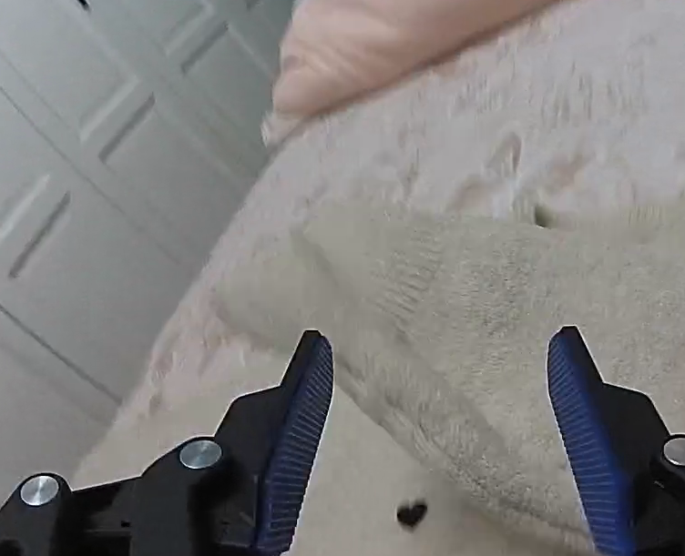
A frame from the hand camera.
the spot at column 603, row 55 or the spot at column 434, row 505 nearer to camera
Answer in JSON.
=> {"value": "spot at column 434, row 505"}
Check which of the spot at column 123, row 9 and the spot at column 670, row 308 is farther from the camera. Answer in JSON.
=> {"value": "spot at column 123, row 9"}
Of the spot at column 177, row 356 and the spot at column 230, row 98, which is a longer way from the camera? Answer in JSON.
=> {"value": "spot at column 230, row 98"}
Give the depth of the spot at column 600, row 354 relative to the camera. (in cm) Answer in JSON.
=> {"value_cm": 28.6}
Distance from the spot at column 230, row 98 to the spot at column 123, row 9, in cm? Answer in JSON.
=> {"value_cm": 44.8}
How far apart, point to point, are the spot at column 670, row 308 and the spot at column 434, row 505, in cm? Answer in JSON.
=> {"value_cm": 16.9}
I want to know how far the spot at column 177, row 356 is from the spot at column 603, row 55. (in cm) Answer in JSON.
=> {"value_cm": 61.5}
